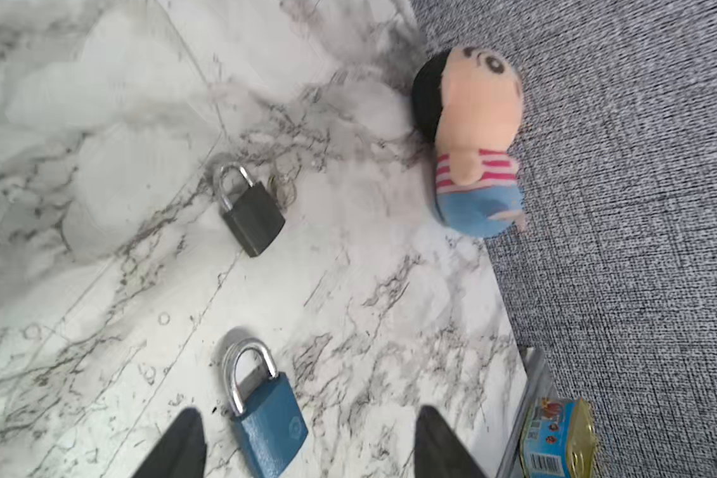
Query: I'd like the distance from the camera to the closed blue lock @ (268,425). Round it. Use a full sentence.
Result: The camera's distance to the closed blue lock @ (268,425) comes out to 21 centimeters.
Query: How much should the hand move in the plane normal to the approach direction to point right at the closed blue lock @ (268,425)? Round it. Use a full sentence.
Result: The gripper should go 2 centimeters to the left and 11 centimeters down.
